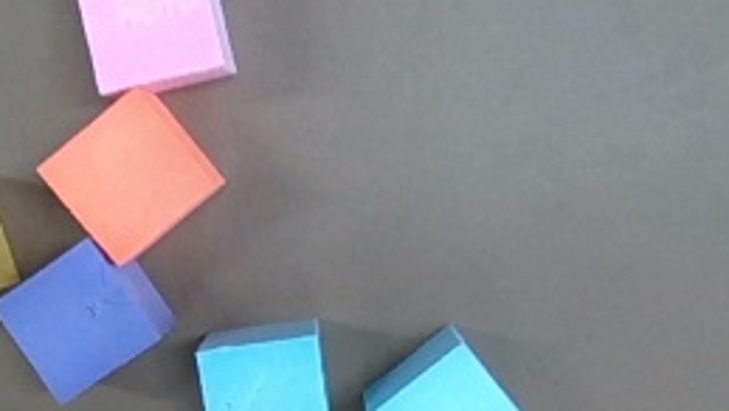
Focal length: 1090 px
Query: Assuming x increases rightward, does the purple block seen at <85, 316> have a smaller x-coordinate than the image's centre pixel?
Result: yes
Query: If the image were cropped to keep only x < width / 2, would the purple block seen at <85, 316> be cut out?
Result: no
